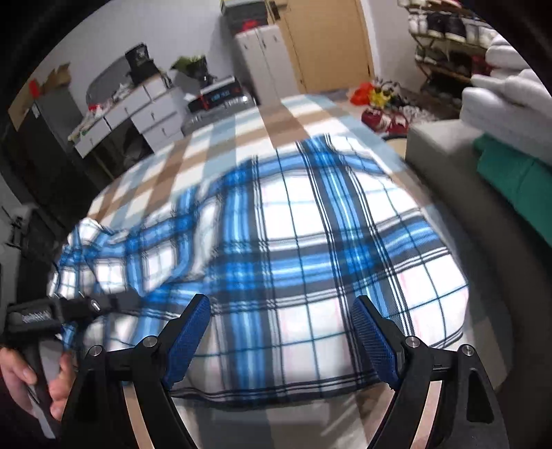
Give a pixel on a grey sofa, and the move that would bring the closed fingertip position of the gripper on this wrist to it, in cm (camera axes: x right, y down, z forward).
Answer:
[444,148], offset (17.2, -13.2, 3.7)

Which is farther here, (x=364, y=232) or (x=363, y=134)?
(x=363, y=134)

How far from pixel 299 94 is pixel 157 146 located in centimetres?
104.0

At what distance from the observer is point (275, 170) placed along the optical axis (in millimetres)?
200

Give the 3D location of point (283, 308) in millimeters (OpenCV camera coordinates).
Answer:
(0, 50, 145)

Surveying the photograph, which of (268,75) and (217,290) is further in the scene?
(268,75)

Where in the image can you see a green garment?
[510, 173]

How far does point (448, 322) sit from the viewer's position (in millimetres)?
103

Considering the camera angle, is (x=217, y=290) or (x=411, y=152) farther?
(x=411, y=152)

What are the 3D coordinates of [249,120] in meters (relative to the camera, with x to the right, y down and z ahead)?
(-0.080, -0.276, 0.444)

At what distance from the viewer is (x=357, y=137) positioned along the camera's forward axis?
0.30 meters

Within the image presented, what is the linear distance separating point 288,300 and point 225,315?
0.05 meters

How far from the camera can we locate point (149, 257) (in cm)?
21.7

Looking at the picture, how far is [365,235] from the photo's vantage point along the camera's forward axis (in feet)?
0.54

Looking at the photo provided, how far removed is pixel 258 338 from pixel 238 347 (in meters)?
0.01

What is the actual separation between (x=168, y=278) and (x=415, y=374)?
0.22m

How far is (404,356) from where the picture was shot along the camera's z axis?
61 millimetres

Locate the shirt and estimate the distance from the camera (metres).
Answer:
(310, 242), 0.167 metres

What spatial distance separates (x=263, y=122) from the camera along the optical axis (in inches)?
16.29

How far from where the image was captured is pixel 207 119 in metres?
0.99
